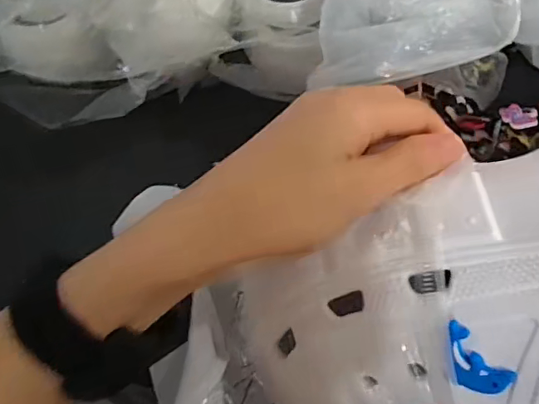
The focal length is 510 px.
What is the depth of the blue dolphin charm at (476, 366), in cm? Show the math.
Opposite edges: (449, 322), (515, 382)
Real size ≈ 3.6 cm
Apparent size = sqrt((515 - 449)^2 + (382 - 322)^2) = 89 px
Distance from the camera = focal length * real size / apparent size = 510 * 3.6 / 89 = 20.6 cm
